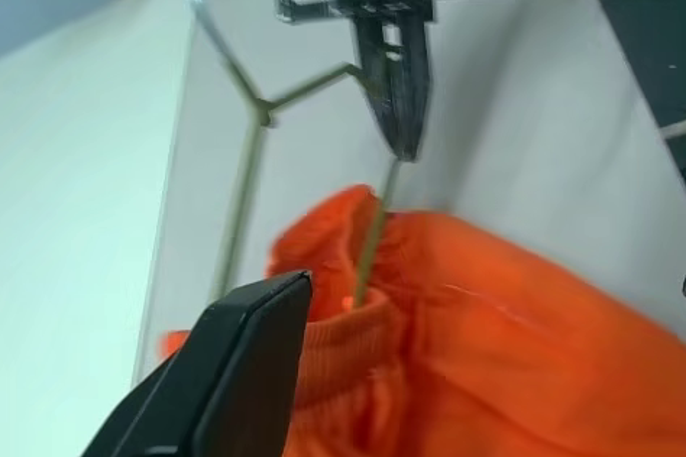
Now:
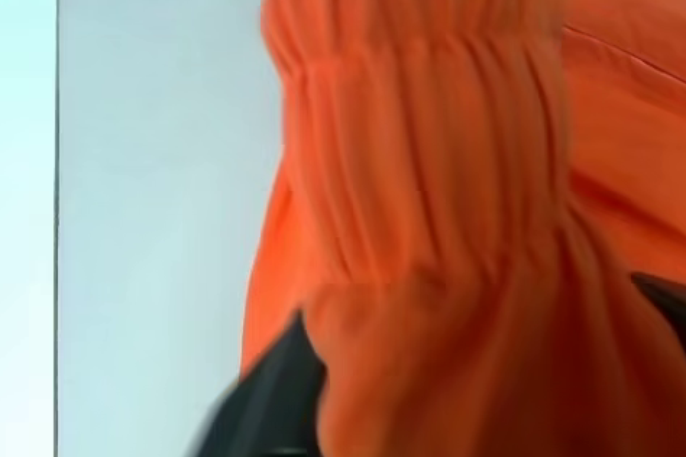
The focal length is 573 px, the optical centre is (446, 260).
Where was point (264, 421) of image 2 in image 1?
on the gripper
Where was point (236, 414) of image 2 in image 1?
on the gripper
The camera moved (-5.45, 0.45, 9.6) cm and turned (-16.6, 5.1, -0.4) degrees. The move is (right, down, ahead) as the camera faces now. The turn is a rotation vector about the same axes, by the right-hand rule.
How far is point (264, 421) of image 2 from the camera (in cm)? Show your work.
In image 1: it moves with the camera, so can't triangulate
Estimated depth ≈ 6.2 cm
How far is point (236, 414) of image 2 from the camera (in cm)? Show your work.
In image 1: it moves with the camera, so can't triangulate
Estimated depth ≈ 6.3 cm
